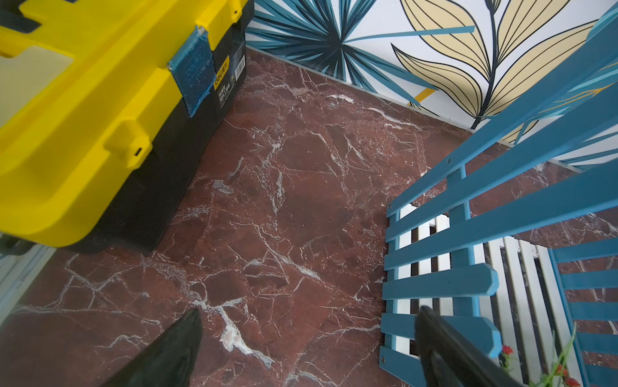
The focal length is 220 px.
Question: What's the range from the camera to the spot at pixel (373, 17)? Use a full sentence.
Answer: Relative to the camera, the spot at pixel (373, 17) sits at a depth of 38 centimetres.

Question: Does the spot at pixel (147, 348) appear deeper in the image than the spot at pixel (98, 82)?
Answer: no

Question: From where this photo was taken, how far away is the spot at pixel (378, 103)? Use a full sentence.
Answer: The spot at pixel (378, 103) appears at a camera distance of 45 centimetres.

Question: In terms of depth, which comes first from the camera: the spot at pixel (281, 56) or the yellow toolbox at pixel (84, 117)? Use a full sentence.
Answer: Of the spot at pixel (281, 56) and the yellow toolbox at pixel (84, 117), the shallower in depth is the yellow toolbox at pixel (84, 117).

Question: Kindly provide the distance between the yellow toolbox at pixel (84, 117) and the spot at pixel (163, 70). Use a full sentence.
Answer: distance from the yellow toolbox at pixel (84, 117) to the spot at pixel (163, 70) is roughly 7 centimetres

Question: Does the gap between the lens and the spot at pixel (163, 70) exceed 50 centimetres?
Answer: no

